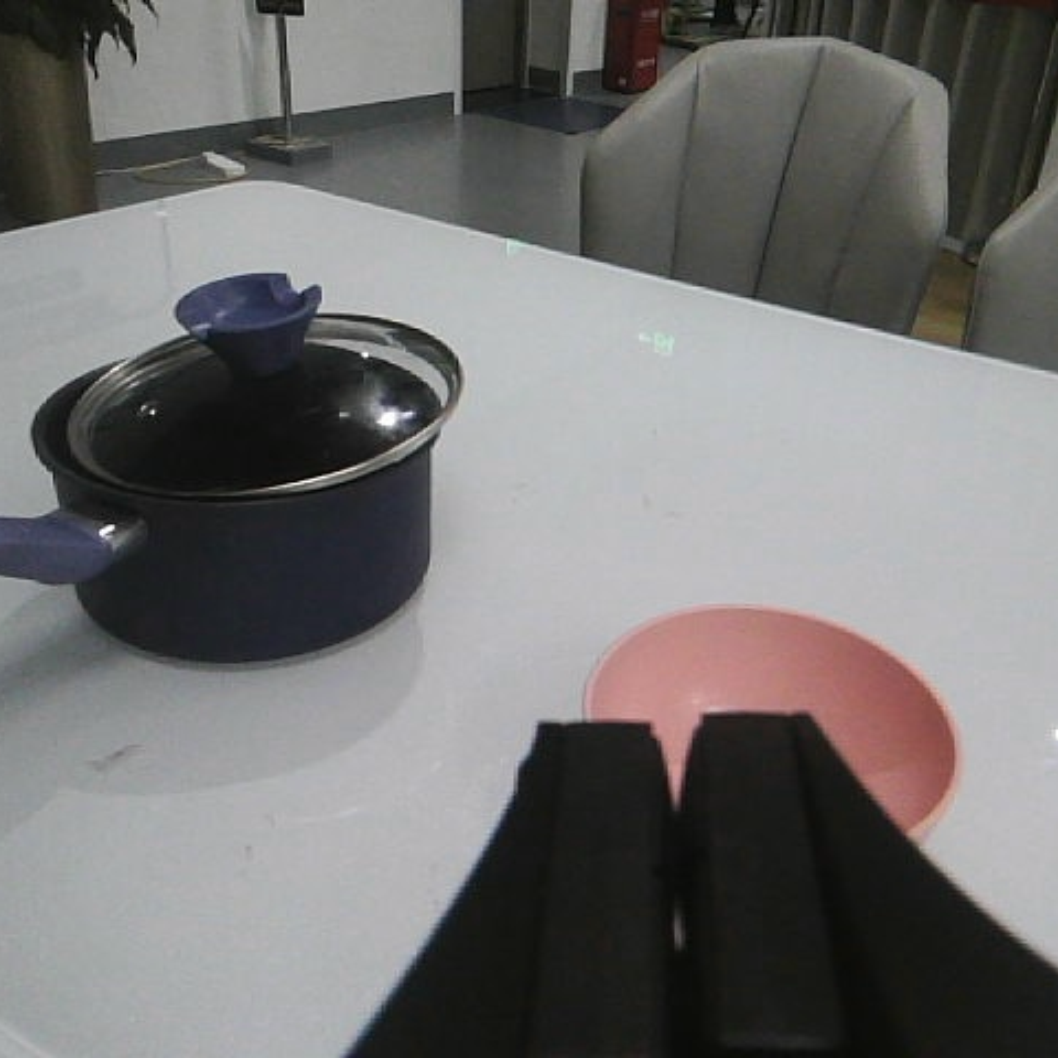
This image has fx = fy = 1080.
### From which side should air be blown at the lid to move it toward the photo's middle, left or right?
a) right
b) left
b)

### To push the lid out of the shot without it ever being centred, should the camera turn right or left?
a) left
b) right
b)

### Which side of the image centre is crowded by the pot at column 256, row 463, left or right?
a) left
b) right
a)

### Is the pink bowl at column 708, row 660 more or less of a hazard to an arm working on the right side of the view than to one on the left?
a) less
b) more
b)

